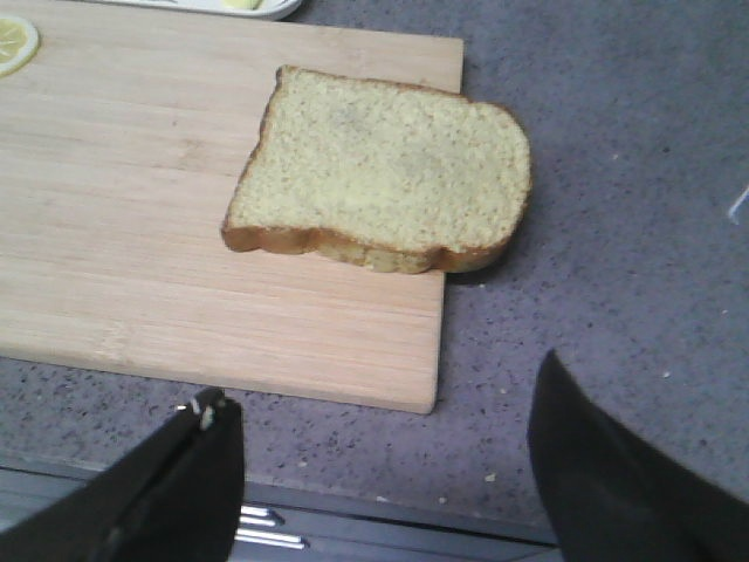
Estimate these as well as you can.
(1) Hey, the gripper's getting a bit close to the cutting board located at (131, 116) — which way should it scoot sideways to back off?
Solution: right
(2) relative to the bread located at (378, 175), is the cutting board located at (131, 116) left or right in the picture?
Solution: left
